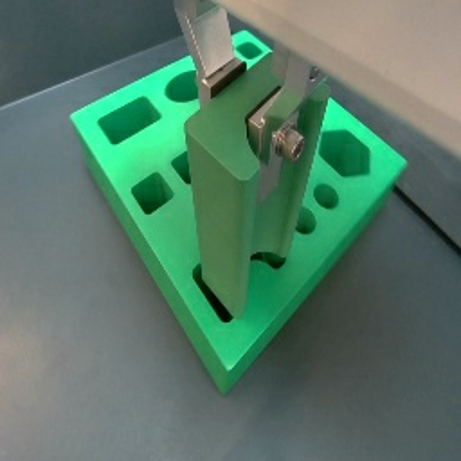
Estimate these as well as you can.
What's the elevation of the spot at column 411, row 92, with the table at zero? Around 7.4 inches.
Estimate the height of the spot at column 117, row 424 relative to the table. Around 0.0 inches.
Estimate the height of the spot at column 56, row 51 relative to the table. Around 1.1 inches.
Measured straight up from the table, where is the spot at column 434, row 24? Around 7.7 inches.
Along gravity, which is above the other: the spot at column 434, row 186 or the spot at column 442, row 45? The spot at column 442, row 45.
